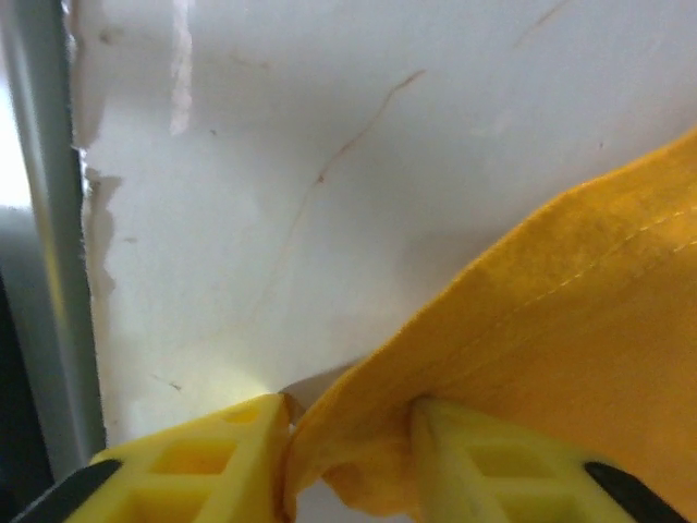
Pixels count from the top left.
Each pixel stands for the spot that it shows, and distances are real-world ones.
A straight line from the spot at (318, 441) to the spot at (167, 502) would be 3.0 centimetres long.
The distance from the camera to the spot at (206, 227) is 6.9 centimetres.
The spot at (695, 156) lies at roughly 6.2 centimetres from the camera.
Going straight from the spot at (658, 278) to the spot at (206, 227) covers 7.3 centimetres.
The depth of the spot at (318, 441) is 8.3 centimetres.
